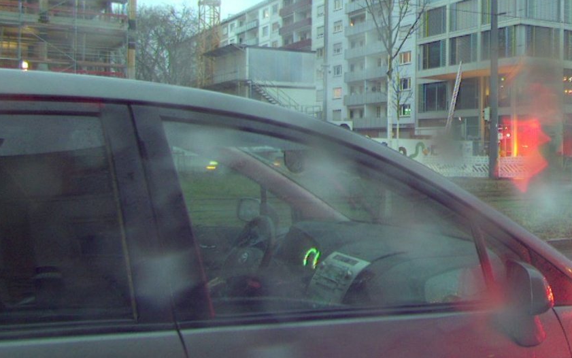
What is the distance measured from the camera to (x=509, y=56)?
53780mm

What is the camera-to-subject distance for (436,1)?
204 feet

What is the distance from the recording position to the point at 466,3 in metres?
59.0

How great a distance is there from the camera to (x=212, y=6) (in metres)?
65.9

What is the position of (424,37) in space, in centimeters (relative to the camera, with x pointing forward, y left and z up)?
(6441, -1363, 1346)

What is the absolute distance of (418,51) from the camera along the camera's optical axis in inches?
2578

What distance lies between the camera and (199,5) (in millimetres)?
66106

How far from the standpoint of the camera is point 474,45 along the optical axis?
5770cm

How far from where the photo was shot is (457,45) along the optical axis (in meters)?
60.2

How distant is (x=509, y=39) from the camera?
53.7 metres
